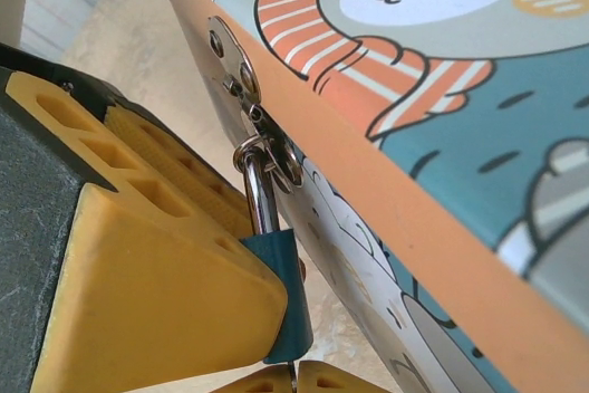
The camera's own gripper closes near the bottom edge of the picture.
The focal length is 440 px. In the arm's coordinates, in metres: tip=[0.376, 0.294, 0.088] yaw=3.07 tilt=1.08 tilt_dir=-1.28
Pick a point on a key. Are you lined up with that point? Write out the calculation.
Key: at (293, 372)
Spot straight below the gripper: (297, 383)
Offset right in the picture ≈ 0.004 m
Offset up in the picture ≈ 0.001 m
Picture right, in the arm's axes = (cos(yaw), sin(yaw)) = (cos(3.07), sin(3.07)) = (-0.997, 0.072)
Picture up, in the arm's axes = (-sin(yaw), cos(yaw)) = (-0.072, -0.997)
Move = offset right × picture right + offset up × picture up = 0.004 × (-0.997, 0.072) + 0.001 × (-0.072, -0.997) = (-0.004, -0.001) m
New position = tip + move = (0.376, 0.294) + (-0.004, -0.001) = (0.372, 0.293) m
Distance to move = √((-0.004)² + (-0.001)²) = 0.004 m
Lined up (within 0.02 m)? 0.004 < 0.02, so yes
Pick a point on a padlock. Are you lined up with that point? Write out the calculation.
Padlock: at (296, 312)
Spot straight below the gripper: (297, 383)
Offset right in the picture ≈ 0.006 m
Offset up in the picture ≈ 0.011 m
Picture right, in the arm's axes = (cos(yaw), sin(yaw)) = (cos(3.07), sin(3.07)) = (-0.997, 0.072)
Picture up, in the arm's axes = (-sin(yaw), cos(yaw)) = (-0.072, -0.997)
Move = offset right × picture right + offset up × picture up = 0.006 × (-0.997, 0.072) + 0.011 × (-0.072, -0.997) = (-0.007, -0.011) m
New position = tip + move = (0.376, 0.294) + (-0.007, -0.011) = (0.369, 0.283) m
Distance to move = √((-0.007)² + (-0.011)²) = 0.013 m
Lined up (within 0.02 m)? 0.013 < 0.02, so yes
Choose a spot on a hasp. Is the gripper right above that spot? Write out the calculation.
Hasp: at (238, 63)
Spot straight below the gripper: (297, 383)
Offset right in the picture ≈ 0.015 m (measured in the arm's xy plane; from this camera angle, the point appears left of the landing spot)
Offset up in the picture ≈ 0.049 m
Picture right, in the arm's axes = (cos(yaw), sin(yaw)) = (cos(3.07), sin(3.07)) = (-0.997, 0.072)
Picture up, in the arm's axes = (-sin(yaw), cos(yaw)) = (-0.072, -0.997)
Move = offset right × picture right + offset up × picture up = 0.015 × (-0.997, 0.072) + 0.049 × (-0.072, -0.997) = (-0.018, -0.048) m
New position = tip + move = (0.376, 0.294) + (-0.018, -0.048) = (0.358, 0.246) m
Distance to move = √((-0.018)² + (-0.048)²) = 0.051 m
Lined up (within 0.02 m)? 0.051 ≥ 0.02, so no
